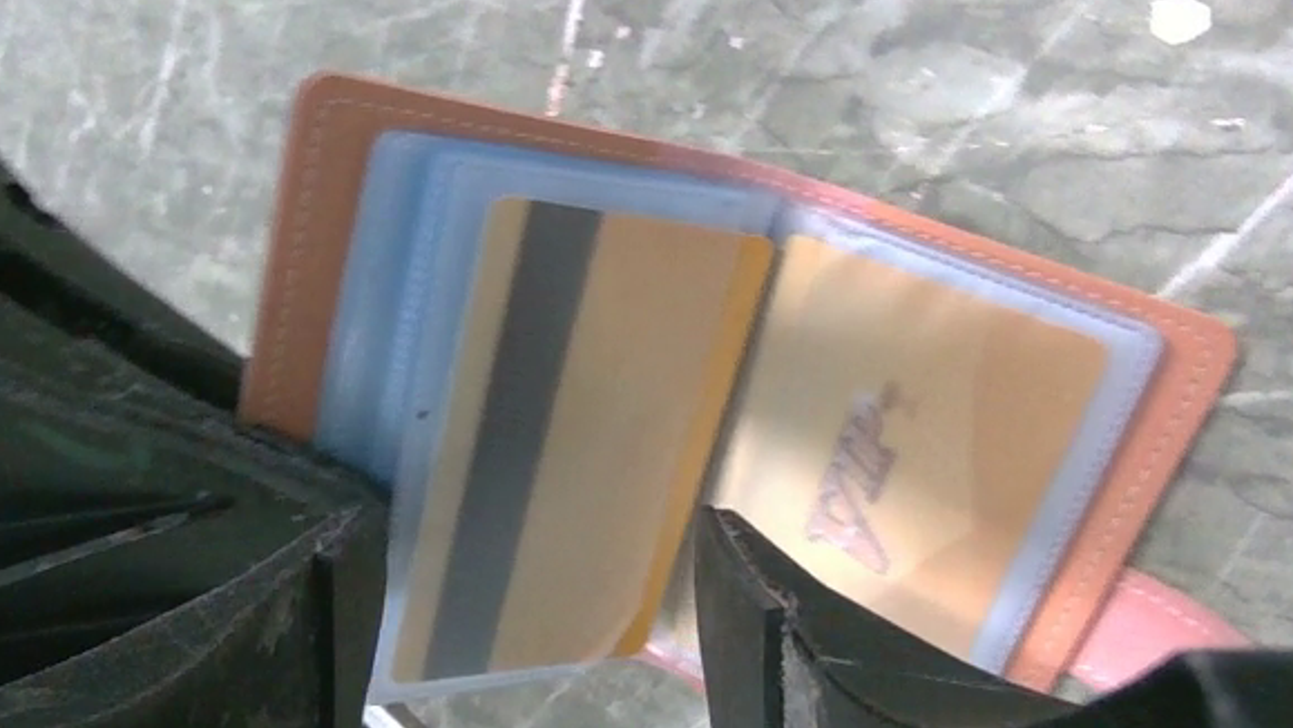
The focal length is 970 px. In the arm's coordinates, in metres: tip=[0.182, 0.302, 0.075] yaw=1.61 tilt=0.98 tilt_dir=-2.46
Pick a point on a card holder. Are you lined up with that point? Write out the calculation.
Card holder: pixel (309, 237)
Going straight down, the gripper lands at: (761, 469)
Gap right in the image ≈ -0.019 m
Gap up in the image ≈ 0.045 m
Image right, in the arm's axes = (cos(yaw), sin(yaw)) = (cos(1.61), sin(1.61)) = (-0.039, 0.999)
Image up, in the arm's axes = (-sin(yaw), cos(yaw)) = (-0.999, -0.039)
Move = gap right × image right + gap up × image up = -0.019 × (-0.039, 0.999) + 0.045 × (-0.999, -0.039) = (-0.044, -0.021) m
New position = tip + move = (0.182, 0.302) + (-0.044, -0.021) = (0.138, 0.281) m
Length of the move = √((-0.044)² + (-0.021)²) = 0.049 m
Lined up (within 0.02 m)? 0.049 ≥ 0.02, so no
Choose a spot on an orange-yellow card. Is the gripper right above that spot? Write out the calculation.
Orange-yellow card: pixel (662, 416)
Going straight down, the gripper lands at: (761, 469)
Gap right in the image ≈ -0.006 m
Gap up in the image ≈ 0.013 m
Image right, in the arm's axes = (cos(yaw), sin(yaw)) = (cos(1.61), sin(1.61)) = (-0.039, 0.999)
Image up, in the arm's axes = (-sin(yaw), cos(yaw)) = (-0.999, -0.039)
Move = gap right × image right + gap up × image up = -0.006 × (-0.039, 0.999) + 0.013 × (-0.999, -0.039) = (-0.013, -0.007) m
New position = tip + move = (0.182, 0.302) + (-0.013, -0.007) = (0.169, 0.295) m
Length of the move = √((-0.013)² + (-0.007)²) = 0.015 m
Lined up (within 0.02 m)? 0.015 < 0.02, so yes
